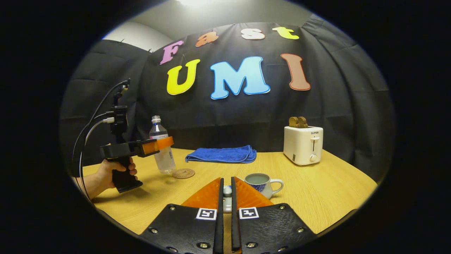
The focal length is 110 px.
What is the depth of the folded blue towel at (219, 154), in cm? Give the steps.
True size ≈ 34.8 cm
Edges: (189, 154), (256, 154)
Apparent size = 256 - 189 = 67 px
Depth = focal length · true size / apparent size = 110 · 34.8 / 67 = 57.1 cm
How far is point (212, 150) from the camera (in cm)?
63.7
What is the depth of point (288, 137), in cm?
47.3
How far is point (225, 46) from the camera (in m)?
0.625
